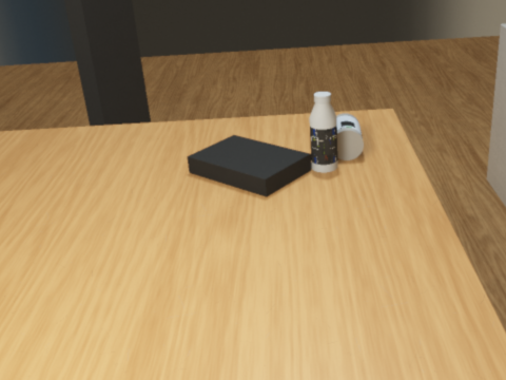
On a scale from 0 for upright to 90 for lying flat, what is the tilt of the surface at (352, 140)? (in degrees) 0
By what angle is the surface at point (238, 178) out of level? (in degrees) 90
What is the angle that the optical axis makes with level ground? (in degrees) 26
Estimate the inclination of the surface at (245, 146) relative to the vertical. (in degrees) 90
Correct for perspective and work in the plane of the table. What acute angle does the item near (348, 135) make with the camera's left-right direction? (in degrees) 86
